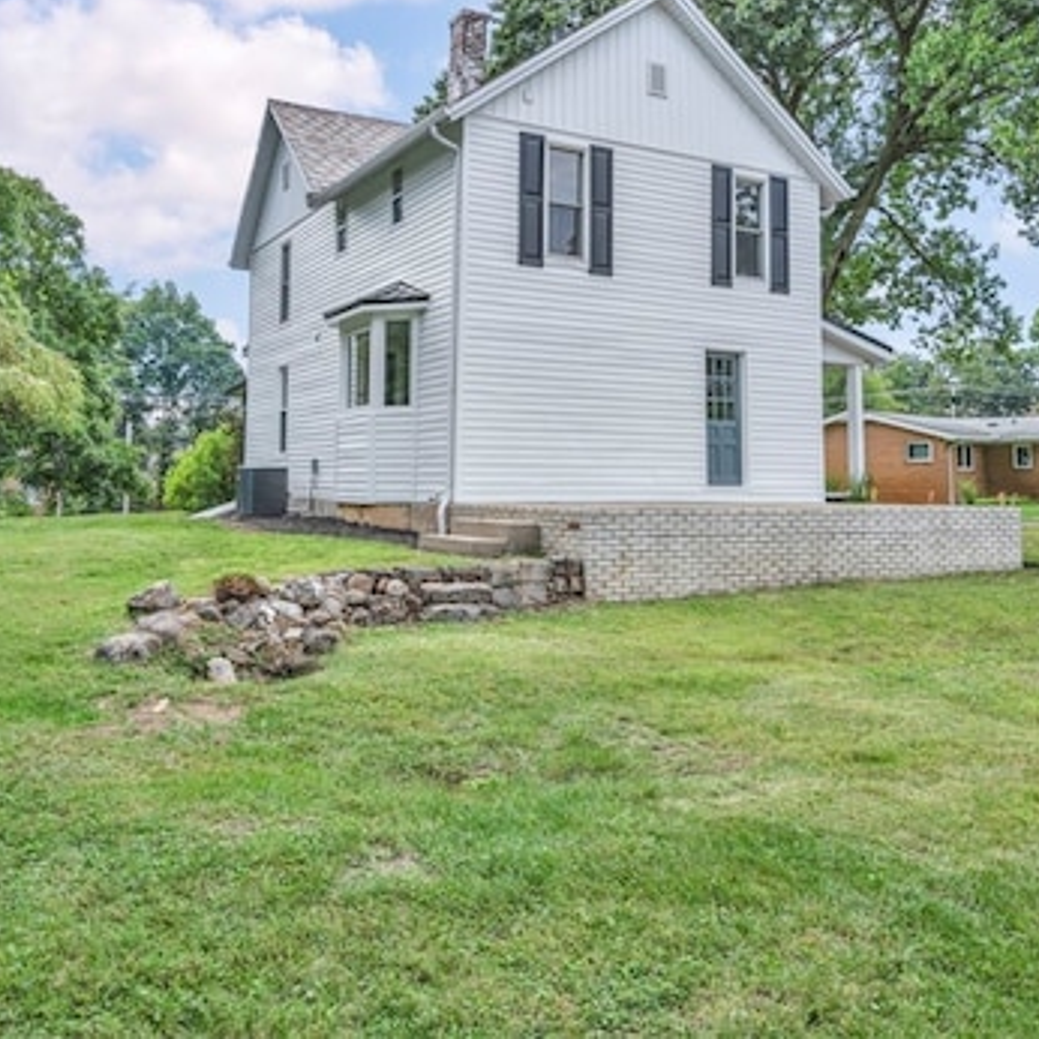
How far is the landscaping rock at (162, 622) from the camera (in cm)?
647.5
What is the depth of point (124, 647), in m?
6.13
